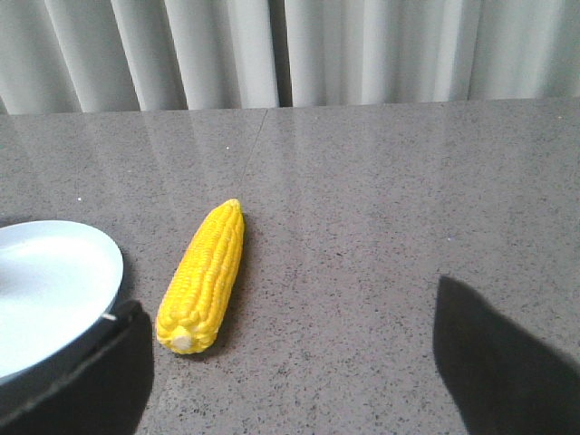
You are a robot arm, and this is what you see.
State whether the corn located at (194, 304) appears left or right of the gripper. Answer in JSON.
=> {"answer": "left"}
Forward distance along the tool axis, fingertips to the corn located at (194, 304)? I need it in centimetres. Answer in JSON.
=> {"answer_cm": 17.9}
